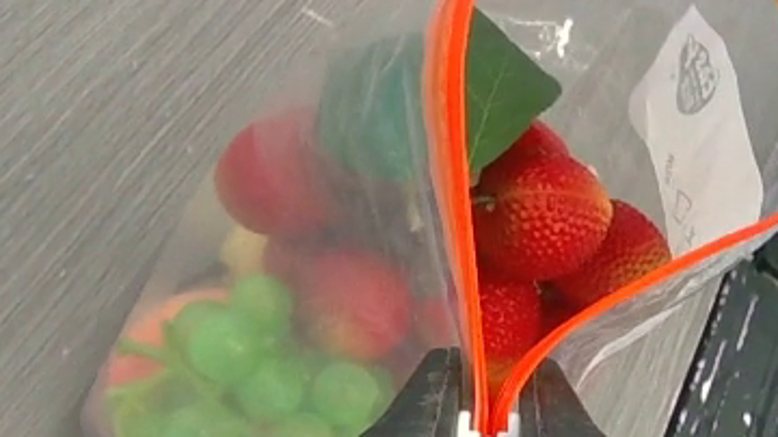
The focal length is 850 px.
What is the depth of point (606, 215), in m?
0.241
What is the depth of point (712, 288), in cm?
48.4
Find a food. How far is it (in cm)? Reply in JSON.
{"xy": [541, 213], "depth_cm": 22.7}
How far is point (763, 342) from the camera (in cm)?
48.3
